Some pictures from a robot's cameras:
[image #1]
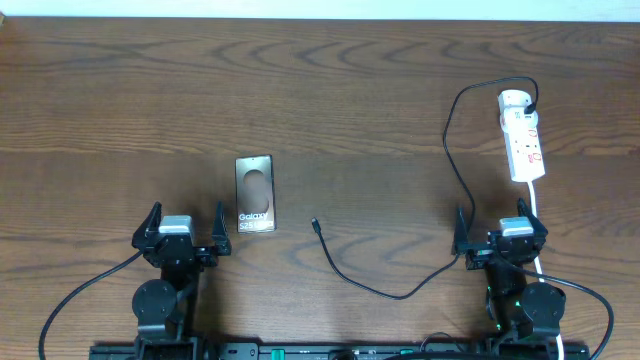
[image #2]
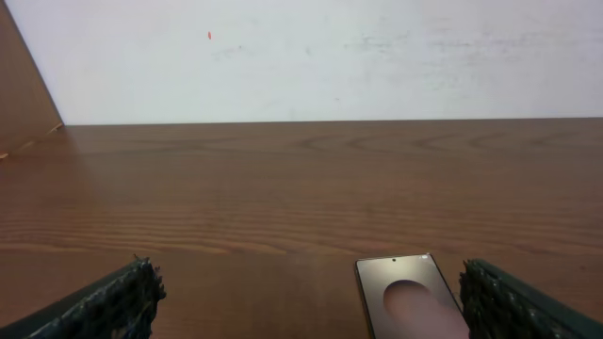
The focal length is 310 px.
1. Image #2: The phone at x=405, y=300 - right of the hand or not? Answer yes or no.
yes
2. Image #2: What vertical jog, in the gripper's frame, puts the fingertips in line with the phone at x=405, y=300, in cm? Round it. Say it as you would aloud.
down fifteen centimetres
